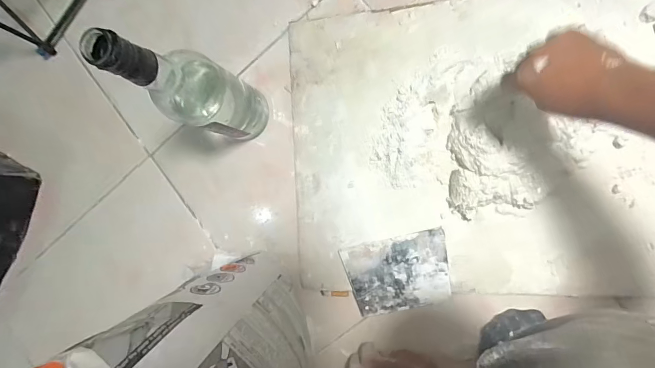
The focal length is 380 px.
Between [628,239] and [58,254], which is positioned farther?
[58,254]

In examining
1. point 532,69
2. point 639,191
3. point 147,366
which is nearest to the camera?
point 147,366

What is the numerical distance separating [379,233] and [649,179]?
1.101ft

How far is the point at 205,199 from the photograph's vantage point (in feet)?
1.934

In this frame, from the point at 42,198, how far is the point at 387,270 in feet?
1.885

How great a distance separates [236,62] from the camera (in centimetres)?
56.7

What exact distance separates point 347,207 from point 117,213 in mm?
356

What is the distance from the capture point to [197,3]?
1.947 ft

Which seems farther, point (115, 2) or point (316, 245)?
point (115, 2)

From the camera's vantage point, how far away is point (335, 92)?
53.6cm

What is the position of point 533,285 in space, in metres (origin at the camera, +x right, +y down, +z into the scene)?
(0.267, 0.132, 0.481)

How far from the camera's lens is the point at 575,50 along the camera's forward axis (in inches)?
13.18

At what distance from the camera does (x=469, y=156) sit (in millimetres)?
478

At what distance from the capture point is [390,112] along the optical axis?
51.5 cm

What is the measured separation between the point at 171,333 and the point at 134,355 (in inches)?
1.30

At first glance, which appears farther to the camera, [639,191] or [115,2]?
[115,2]

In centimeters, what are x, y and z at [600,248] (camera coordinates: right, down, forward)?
(34.2, 8.1, 46.6)

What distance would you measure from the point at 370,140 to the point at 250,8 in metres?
0.275

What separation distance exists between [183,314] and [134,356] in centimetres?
6.0

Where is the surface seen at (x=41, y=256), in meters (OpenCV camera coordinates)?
(-0.464, 0.117, 0.623)

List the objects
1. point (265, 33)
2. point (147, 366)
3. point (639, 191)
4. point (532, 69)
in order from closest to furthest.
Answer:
point (147, 366), point (532, 69), point (639, 191), point (265, 33)

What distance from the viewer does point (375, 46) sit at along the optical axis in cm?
52.1

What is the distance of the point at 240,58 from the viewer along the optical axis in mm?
569
